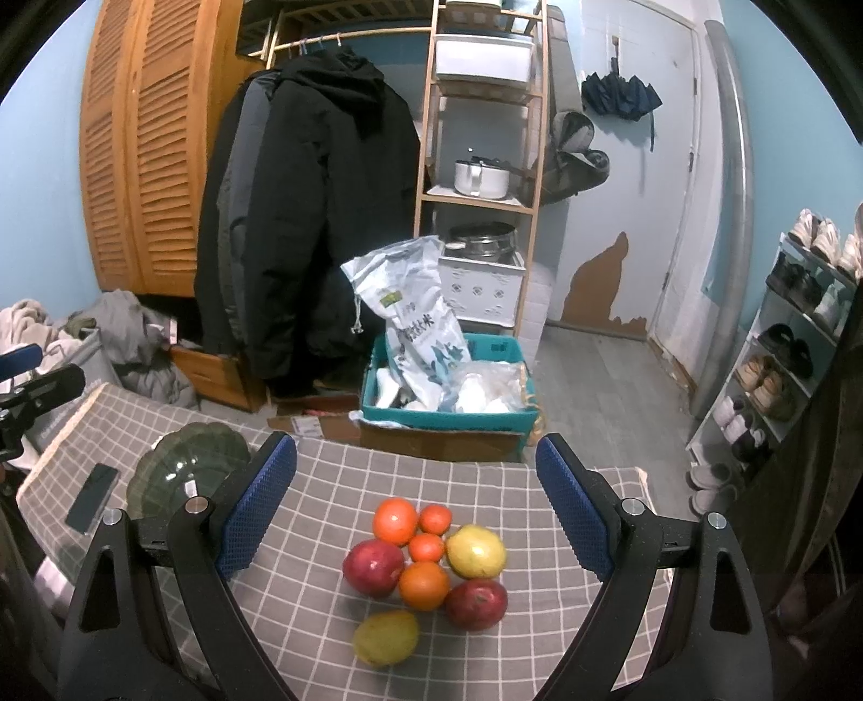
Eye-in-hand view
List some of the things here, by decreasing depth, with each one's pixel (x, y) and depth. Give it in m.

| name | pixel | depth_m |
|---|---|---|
| teal plastic basket | [491, 347] | 0.836 |
| white storage box | [479, 291] | 0.818 |
| white plastic rice bag | [400, 282] | 0.666 |
| black jacket | [335, 180] | 0.608 |
| green glass bowl | [194, 459] | 0.438 |
| orange fruit | [436, 520] | 0.384 |
| orange fruit | [395, 519] | 0.365 |
| orange fruit | [428, 547] | 0.353 |
| red apple | [374, 568] | 0.303 |
| orange fruit | [424, 586] | 0.296 |
| red apple | [474, 605] | 0.275 |

